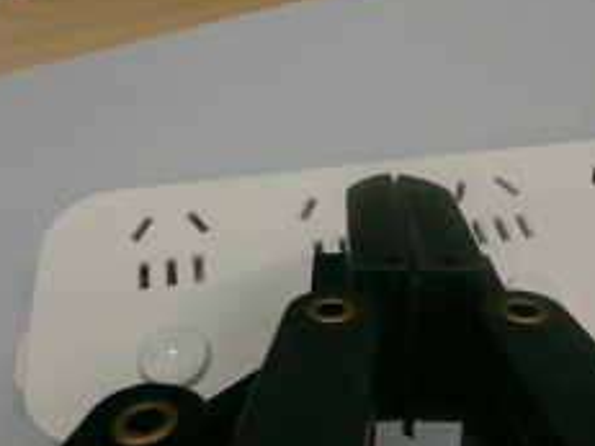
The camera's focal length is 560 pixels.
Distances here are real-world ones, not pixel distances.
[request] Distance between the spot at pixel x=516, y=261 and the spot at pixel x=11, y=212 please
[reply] 15.7 centimetres
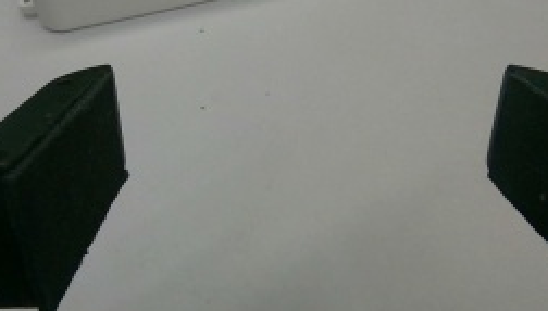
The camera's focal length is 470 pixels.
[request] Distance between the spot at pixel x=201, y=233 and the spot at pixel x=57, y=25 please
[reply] 16.8 centimetres
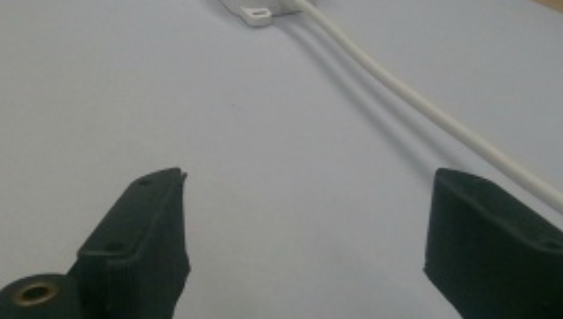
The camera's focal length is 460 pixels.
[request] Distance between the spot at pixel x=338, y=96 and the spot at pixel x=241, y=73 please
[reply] 5.8 centimetres
